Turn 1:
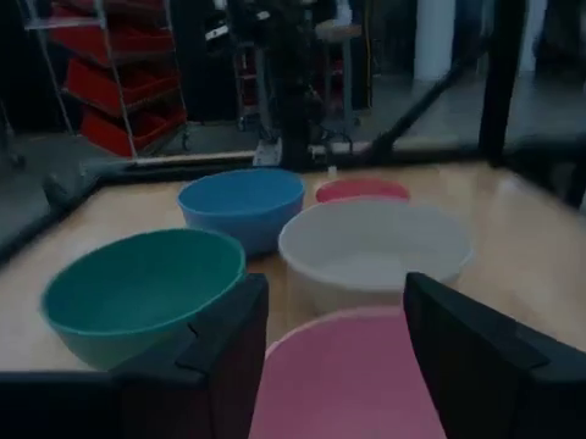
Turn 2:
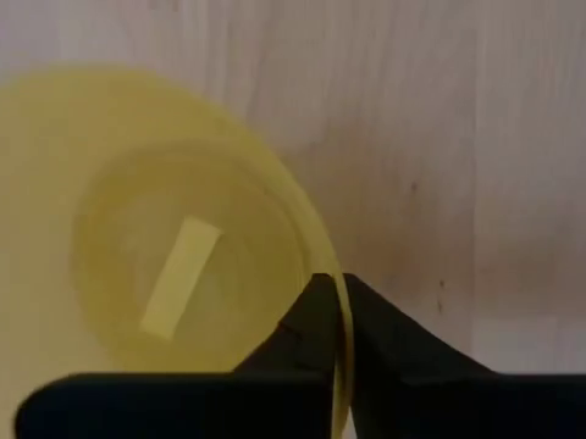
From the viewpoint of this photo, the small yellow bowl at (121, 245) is 12.7 centimetres away.
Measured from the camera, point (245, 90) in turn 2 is 12.4 centimetres away.
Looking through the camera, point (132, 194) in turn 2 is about 12.3 centimetres away.
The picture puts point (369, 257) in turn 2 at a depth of 12.4 centimetres.
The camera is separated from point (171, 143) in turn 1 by 390.4 centimetres.
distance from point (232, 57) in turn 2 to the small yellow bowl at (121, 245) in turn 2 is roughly 6.9 centimetres
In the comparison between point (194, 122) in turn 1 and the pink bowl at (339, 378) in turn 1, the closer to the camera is the pink bowl at (339, 378) in turn 1.
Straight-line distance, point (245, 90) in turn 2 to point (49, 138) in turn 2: 6.0 centimetres.
